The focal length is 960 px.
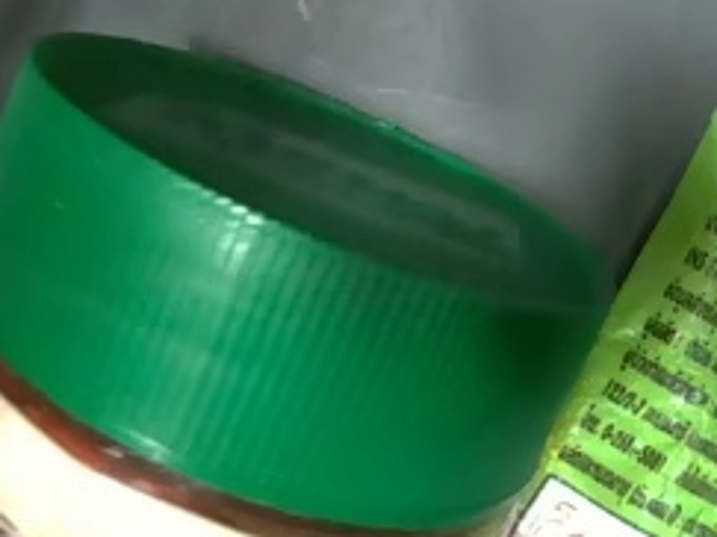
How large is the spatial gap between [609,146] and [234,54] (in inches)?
2.11

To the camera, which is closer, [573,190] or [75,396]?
[75,396]

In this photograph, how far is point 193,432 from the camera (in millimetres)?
76

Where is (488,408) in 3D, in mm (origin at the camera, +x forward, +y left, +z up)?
(86, -11, -12)

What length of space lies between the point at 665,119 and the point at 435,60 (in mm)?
32

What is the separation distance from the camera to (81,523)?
0.078 meters

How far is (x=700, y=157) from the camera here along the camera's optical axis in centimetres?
11.8

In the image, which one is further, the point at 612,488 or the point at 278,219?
the point at 612,488

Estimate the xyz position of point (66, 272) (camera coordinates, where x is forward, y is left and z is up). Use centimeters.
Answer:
(7.7, 2.4, 0.0)

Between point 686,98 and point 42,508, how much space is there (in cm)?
9.5

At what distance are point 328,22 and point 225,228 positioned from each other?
66 mm

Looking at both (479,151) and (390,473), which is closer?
(390,473)

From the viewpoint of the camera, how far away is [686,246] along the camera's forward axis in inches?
4.72

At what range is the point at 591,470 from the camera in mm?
126

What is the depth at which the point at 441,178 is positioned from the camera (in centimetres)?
11.8

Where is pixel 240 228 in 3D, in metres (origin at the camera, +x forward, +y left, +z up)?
(0.074, 0.009, 0.003)

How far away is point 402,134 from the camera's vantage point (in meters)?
0.129

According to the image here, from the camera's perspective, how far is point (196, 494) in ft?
0.253

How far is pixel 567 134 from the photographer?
0.131 metres

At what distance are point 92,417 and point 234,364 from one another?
0.040 feet
